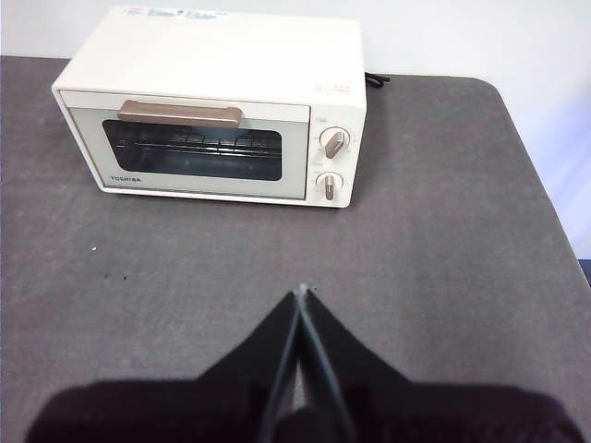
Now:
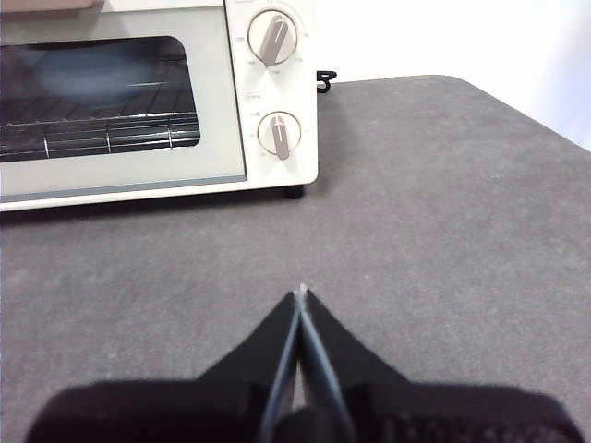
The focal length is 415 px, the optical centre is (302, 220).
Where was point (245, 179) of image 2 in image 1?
[304, 199]
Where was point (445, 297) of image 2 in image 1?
[401, 301]
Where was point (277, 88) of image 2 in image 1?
[332, 162]
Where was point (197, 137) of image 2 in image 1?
[279, 176]
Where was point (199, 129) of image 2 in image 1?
[281, 173]
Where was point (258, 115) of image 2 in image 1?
[318, 173]
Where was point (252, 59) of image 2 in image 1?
[320, 148]
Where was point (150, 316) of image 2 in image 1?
[245, 281]
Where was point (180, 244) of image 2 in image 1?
[261, 234]
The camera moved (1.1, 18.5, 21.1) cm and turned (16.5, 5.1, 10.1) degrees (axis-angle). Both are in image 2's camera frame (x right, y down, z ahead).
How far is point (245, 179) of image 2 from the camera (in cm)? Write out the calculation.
Match in image 1: (304, 199)
Lens distortion: small
With the camera's turn undone = (304, 199) rotated by (-16.5, -5.1, -10.1) degrees = (273, 323)
Shift in y = 323 − 179 = 144 px
Pixels from centre = 323 − 220 = 103 px
Depth = (focal length × move down − pixels from centre × move ahead) ÷ shift = (415 × 18.5 − 103 × 21.1) ÷ 144 = (7677.5 − 2173.3) ÷ 144 = 5504.2 ÷ 144 = 38.2 cm
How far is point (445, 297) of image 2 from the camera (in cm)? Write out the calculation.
Match in image 1: (401, 301)
Lens distortion: small
With the camera's turn undone = (401, 301) rotated by (-16.5, -5.1, -10.1) degrees = (395, 415)
Shift in y = 415 − 297 = 118 px
Pixels from centre = 415 − 220 = 195 px
Depth = (focal length × move down − pixels from centre × move ahead) ÷ shift = (415 × 18.5 − 195 × 21.1) ÷ 118 = (7677.5 − 4114.5) ÷ 118 = 3563 ÷ 118 = 30.2 cm
